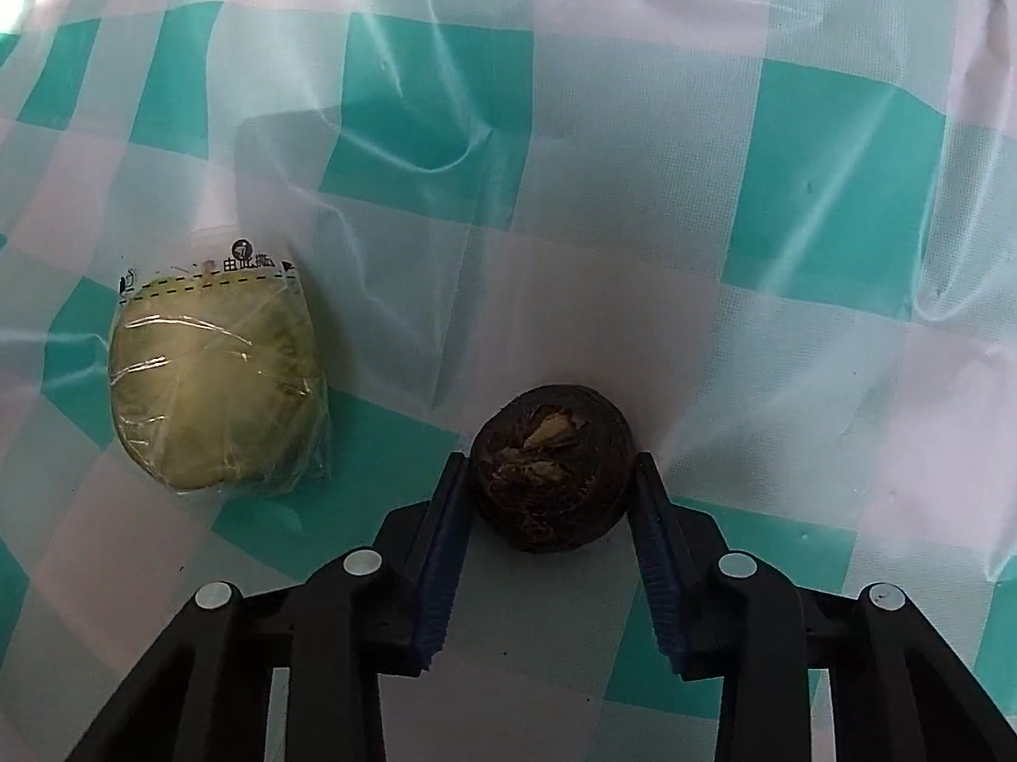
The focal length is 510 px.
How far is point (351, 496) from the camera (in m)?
0.123
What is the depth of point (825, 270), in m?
0.110
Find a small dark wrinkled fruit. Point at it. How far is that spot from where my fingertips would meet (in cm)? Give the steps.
Where the fingertips would meet: at (554, 484), depth ≈ 12.9 cm
Small dark wrinkled fruit: at (553, 457), depth ≈ 10.9 cm
Forward = object depth - fingertip depth = 10.9 - 12.9 = -2.0 cm
Right of the fingertips ≈ 0.0 cm
Down from the fingertips ≈ -1.2 cm
Straight-line distance = √(forward² + right² + down²) = √((-2.0)² + 0.0² + (-1.2)²) = 2.3 cm
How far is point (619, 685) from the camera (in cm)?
10.0
